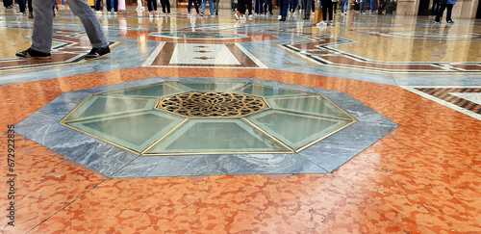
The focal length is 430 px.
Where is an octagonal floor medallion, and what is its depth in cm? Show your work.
Pixel: (206, 127)
Endpoints: (15, 127), (393, 127)
Span in the image = 393 - 15 = 378 px
True span ≈ 162.6 cm
Distance from the camera = focal length × true span / span in the image = 430 × 162.6 / 378 = 185.0 cm
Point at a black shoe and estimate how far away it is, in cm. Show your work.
Pixel: (33, 54)
Endpoints: (16, 53), (49, 56)
Span in the image = √((49 - 16)² + (56 - 53)²) = 33 px
True span ≈ 25.8 cm
Distance from the camera = focal length × true span / span in the image = 430 × 25.8 / 33 = 336.2 cm
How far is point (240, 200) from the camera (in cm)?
134.2
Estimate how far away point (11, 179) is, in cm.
141.0
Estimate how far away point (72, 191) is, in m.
1.359
